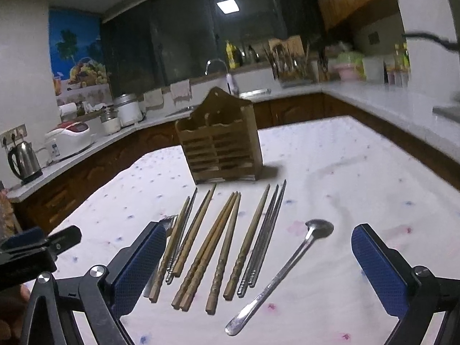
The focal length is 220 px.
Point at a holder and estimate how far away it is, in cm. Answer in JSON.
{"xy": [220, 143], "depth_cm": 41.0}
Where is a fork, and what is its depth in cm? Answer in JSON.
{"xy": [168, 221], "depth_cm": 33.7}
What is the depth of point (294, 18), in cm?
178.7
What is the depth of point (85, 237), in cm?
30.9
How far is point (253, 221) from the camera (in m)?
0.30
